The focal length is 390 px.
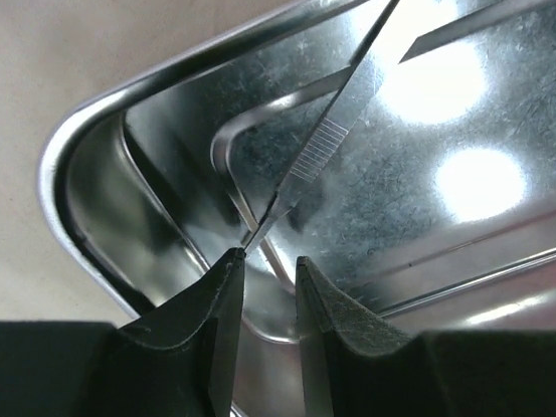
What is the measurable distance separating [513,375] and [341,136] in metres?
0.11

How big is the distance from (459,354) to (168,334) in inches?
2.03

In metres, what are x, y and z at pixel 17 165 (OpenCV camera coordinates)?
(-0.086, -0.014, 0.127)

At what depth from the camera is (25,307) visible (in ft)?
0.54

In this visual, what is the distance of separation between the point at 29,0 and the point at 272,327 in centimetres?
15.3

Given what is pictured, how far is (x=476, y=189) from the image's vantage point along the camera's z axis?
0.502 ft

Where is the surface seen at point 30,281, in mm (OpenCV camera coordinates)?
(-100, 30, 155)

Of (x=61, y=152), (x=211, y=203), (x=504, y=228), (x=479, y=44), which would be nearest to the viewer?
(x=61, y=152)

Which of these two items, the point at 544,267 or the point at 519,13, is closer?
the point at 519,13

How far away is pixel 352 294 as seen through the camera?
17.9cm

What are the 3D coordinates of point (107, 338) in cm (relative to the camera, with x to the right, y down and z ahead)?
(-1.6, 1.2, 3.6)

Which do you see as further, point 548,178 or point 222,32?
point 548,178

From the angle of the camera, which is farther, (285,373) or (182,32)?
(285,373)

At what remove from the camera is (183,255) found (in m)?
0.15

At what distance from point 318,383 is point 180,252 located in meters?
0.09

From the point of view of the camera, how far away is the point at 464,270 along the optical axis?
181 mm

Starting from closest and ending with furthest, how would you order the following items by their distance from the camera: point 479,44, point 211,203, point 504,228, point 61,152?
point 61,152 → point 479,44 → point 211,203 → point 504,228

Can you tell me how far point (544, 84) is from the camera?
0.432ft

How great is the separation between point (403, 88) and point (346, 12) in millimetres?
31

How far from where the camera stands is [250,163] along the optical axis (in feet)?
0.45

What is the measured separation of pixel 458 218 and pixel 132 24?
0.14 meters

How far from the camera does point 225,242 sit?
0.510ft

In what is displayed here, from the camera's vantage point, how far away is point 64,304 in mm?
164
